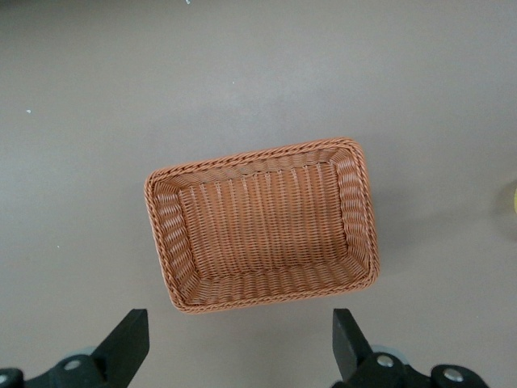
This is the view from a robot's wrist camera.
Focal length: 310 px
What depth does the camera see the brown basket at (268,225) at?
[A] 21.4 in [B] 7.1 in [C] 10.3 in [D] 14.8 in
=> [A]
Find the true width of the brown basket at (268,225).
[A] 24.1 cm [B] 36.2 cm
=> [A]
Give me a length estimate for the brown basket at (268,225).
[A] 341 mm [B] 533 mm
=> [A]
